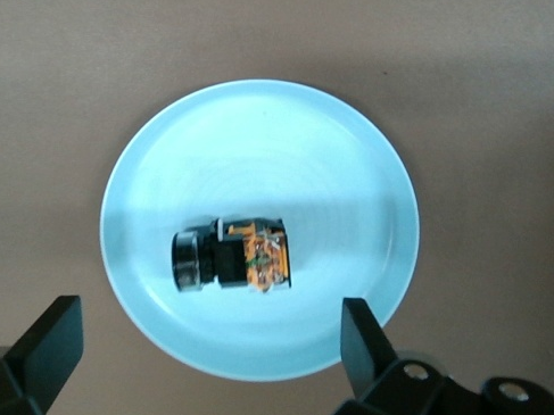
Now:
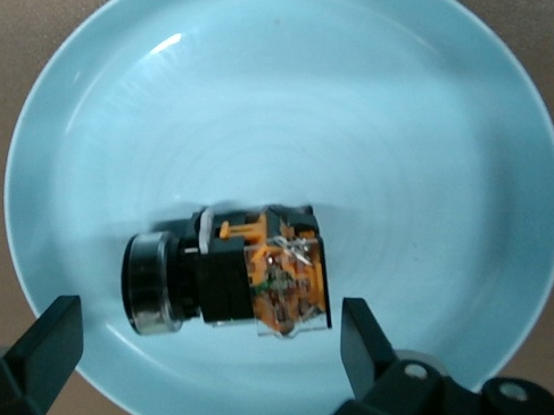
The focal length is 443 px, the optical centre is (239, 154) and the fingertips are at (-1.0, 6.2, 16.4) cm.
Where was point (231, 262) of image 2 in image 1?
[235, 246]
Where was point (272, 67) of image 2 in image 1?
[261, 137]
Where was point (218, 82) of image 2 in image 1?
[230, 144]
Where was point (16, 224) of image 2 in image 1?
[105, 226]
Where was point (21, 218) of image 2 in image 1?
[109, 224]
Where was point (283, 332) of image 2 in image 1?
[263, 290]
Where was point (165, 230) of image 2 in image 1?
[195, 230]
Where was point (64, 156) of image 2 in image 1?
[135, 185]
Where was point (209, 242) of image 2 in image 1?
[223, 235]
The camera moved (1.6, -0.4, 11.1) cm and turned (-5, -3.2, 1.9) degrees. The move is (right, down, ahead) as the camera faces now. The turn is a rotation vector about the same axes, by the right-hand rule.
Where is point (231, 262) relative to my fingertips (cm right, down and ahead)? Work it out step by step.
Same point in image 1: (235, 246)
Lens distortion: small
Corrected for the turn = (235, 246) rotated by (5, 3.2, -1.9) degrees = (262, 206)
Shift in y = 206 − 262 = -56 px
Pixels from centre = 206 − 154 = 52 px
Depth = (focal length × move down − pixels from centre × move ahead) ÷ shift = (443 × (-0.4) − 52 × 11.1) ÷ (-56) = (-177.2 − 577.2) ÷ (-56) = -754.4 ÷ (-56) = 13.5 cm
Right of the camera = (x − centre x) × depth ÷ focal length = (231 − 239) × 13.5 ÷ 443 = -0.2 cm
Down from the camera = (y − centre y) × depth ÷ focal length = (262 − 154) × 13.5 ÷ 443 = 3.3 cm
Offset = (right, down, depth) − fingertips = (-0.2, 3.3, 13.5) − (-1.0, 6.2, 16.4) = (0.8, -2.9, -2.9) cm
Between the fingers? no
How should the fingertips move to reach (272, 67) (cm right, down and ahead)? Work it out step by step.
Same point in image 1: (261, 137)
Lens distortion: small
Corrected for the turn = (261, 137) rotated by (5, 3.2, -1.9) degrees = (285, 97)
Shift in y = 97 − 67 = 30 px
Pixels from centre = 97 − 154 = -57 px
Depth = (focal length × move down − pixels from centre × move ahead) ÷ shift = (443 × (-0.4) − (-57) × 11.1) ÷ 30 = (-177.2 − (-632.7)) ÷ 30 = 455.5 ÷ 30 = 15.2 cm
Right of the camera = (x − centre x) × depth ÷ focal length = (272 − 239) × 15.2 ÷ 443 = 1.1 cm
Down from the camera = (y − centre y) × depth ÷ focal length = (67 − 154) × 15.2 ÷ 443 = -3.0 cm
Offset = (right, down, depth) − fingertips = (1.1, -3.0, 15.2) − (-1.0, 6.2, 16.4) = (2.1, -9.2, -1.2) cm
Between the fingers? no
